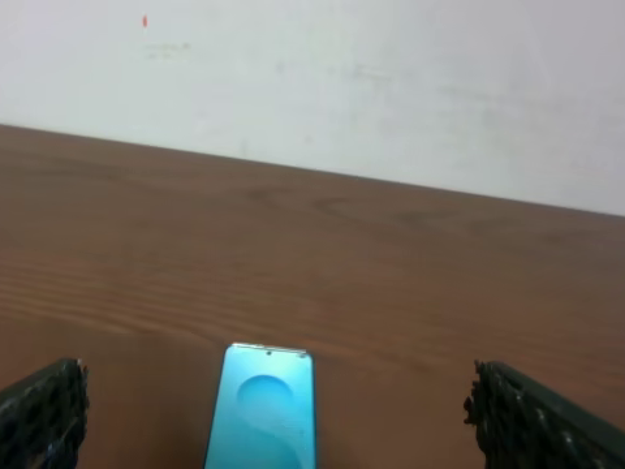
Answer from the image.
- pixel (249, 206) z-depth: 50.8 centimeters
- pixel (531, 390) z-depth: 8.0 centimeters
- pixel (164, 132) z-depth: 58.4 centimeters
